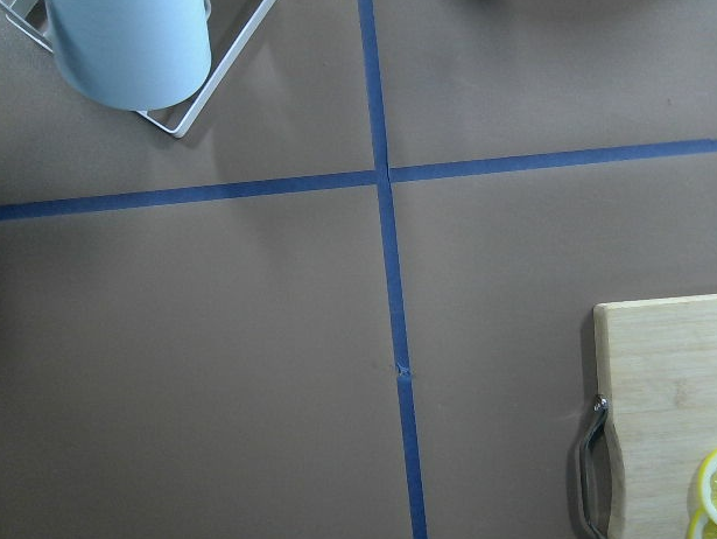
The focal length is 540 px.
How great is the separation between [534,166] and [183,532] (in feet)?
1.122

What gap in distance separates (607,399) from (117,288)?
0.335 meters

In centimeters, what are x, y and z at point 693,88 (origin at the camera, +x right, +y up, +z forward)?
(23.5, 12.7, 37.9)

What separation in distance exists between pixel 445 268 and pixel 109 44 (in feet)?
0.770

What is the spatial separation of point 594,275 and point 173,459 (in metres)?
0.311

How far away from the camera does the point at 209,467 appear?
360mm

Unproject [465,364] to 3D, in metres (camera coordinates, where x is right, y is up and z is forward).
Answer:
(0.073, -0.065, 0.370)

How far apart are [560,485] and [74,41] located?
0.388 metres

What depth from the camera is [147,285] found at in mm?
358

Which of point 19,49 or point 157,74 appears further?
point 19,49

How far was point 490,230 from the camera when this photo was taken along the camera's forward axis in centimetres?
37.1

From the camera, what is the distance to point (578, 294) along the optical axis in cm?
37.4

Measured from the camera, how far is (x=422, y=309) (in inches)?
14.50

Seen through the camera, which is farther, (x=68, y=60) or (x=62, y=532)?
(x=62, y=532)

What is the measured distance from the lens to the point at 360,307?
14.41 inches

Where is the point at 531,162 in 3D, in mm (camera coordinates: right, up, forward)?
(119, 73, 373)

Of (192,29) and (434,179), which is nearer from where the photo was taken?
(192,29)

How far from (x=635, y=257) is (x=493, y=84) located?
155 millimetres

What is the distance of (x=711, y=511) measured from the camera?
13.78 inches

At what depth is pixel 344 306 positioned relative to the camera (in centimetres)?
36.5

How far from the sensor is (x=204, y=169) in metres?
0.361
